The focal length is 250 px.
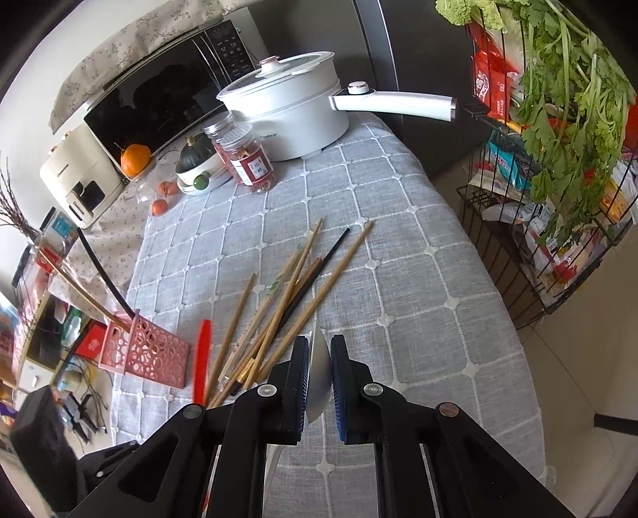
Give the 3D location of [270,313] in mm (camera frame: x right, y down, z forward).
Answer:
(-60, 39, 282)

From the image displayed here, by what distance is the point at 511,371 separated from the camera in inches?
6.57

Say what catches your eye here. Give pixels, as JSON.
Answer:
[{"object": "white spoon", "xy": [318, 373]}]

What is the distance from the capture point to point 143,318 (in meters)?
0.222

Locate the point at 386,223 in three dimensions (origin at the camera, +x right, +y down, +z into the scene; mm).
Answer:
(83, -73, 300)

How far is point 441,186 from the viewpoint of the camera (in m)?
0.679

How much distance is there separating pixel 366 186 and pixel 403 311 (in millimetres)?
199

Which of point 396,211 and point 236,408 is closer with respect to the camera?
point 236,408

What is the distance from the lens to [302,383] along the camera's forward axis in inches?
3.31

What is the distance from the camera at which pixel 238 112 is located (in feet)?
1.085

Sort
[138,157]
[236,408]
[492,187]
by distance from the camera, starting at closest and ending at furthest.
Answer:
1. [236,408]
2. [492,187]
3. [138,157]

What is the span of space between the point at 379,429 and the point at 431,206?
29.9cm

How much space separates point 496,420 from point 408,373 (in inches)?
3.97

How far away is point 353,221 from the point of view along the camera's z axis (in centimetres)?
31.8

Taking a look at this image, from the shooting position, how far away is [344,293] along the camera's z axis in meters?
0.270

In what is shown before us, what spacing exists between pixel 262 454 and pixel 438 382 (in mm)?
188

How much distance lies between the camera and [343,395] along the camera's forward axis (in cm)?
7.7

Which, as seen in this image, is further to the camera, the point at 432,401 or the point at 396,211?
the point at 396,211
